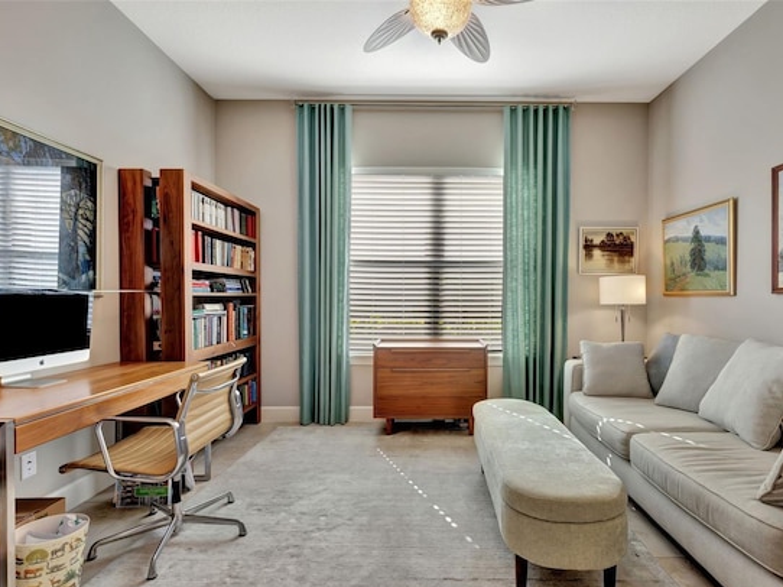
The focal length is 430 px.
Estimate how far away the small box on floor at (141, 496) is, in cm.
240.6
